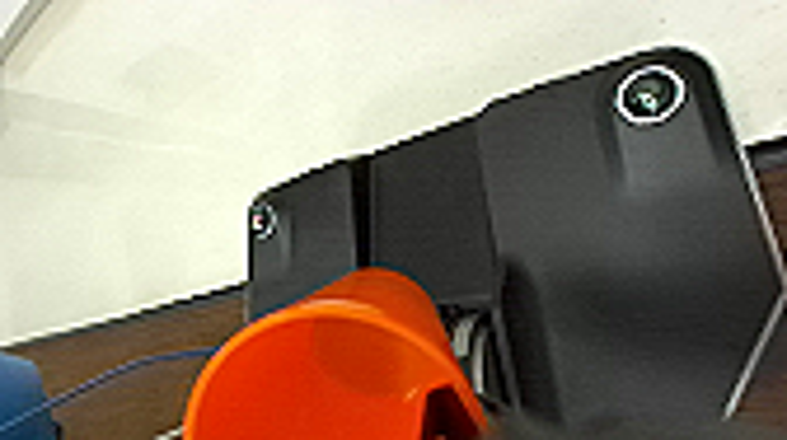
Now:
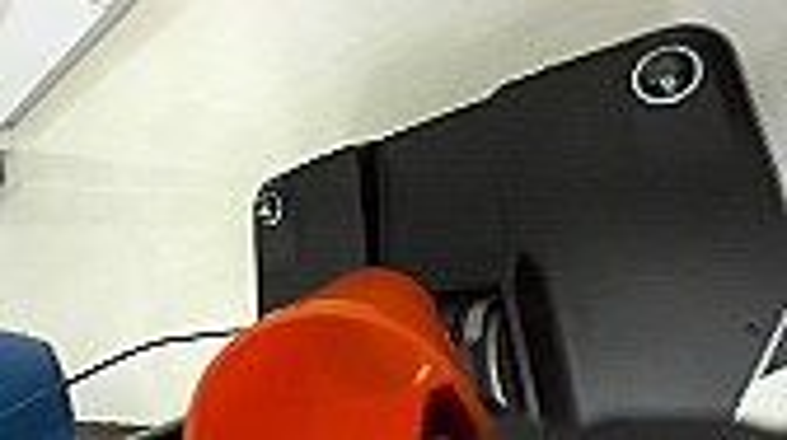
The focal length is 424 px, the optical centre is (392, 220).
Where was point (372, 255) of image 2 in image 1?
[362, 267]
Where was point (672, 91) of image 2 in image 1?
[654, 110]
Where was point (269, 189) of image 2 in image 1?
[261, 201]
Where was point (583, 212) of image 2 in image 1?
[568, 229]
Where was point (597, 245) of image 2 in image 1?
[582, 261]
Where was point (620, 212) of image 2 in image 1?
[605, 229]
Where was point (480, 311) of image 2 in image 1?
[465, 330]
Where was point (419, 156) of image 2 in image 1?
[410, 170]
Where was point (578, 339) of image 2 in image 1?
[563, 354]
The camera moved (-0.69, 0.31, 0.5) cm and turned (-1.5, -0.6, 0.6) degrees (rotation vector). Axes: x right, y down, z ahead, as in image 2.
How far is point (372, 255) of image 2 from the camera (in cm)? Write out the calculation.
In image 1: (362, 267)
Lens distortion: small
Without the rotation = (362, 267) rotated by (1.5, 0.6, -0.6) degrees = (367, 256)
Parallax in x = 367 - 372 = -5 px, too small to triangulate
Depth by eye ~ 57.2 cm
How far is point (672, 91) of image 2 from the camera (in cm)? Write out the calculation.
In image 1: (654, 110)
Lens distortion: small
Without the rotation = (654, 110) rotated by (1.5, 0.6, -0.6) degrees = (661, 94)
Parallax in x = 661 - 672 = -11 px
Pixels from centre = 661 - 392 = 269 px
Depth = (focal length * move right - pixels from centre * move ahead) / parallax = (424 * (-0.69) - 269 * 0.5) / (-11) = (-292.56 - 134.5) / (-11) = -427.06 / (-11) = 38.8 cm
